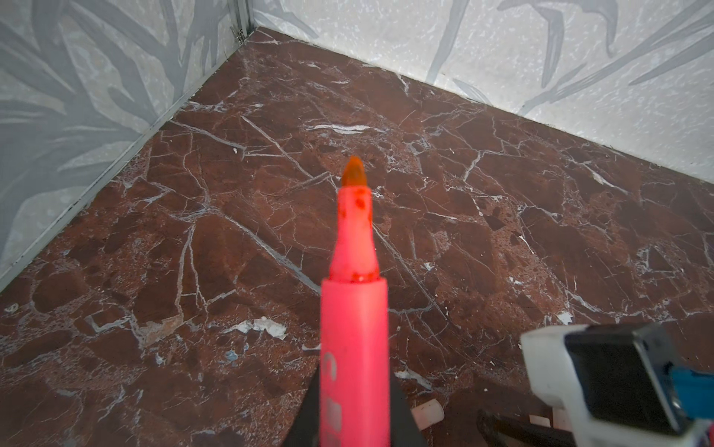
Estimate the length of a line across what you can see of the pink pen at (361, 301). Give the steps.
Real size ≈ 1.4 cm
Endpoints: (321, 301), (387, 301)
Size in the image = 387 − 321 = 66 px
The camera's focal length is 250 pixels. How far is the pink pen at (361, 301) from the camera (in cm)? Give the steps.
Depth = focal length × real size ÷ size in the image = 250 × 1.4 ÷ 66 = 5.3 cm
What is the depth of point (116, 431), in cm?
18.5
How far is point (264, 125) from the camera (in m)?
0.359
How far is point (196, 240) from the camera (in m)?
0.263
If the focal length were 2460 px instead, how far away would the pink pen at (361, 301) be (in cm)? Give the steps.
Depth = focal length × real size ÷ size in the image = 2460 × 1.4 ÷ 66 = 52.2 cm
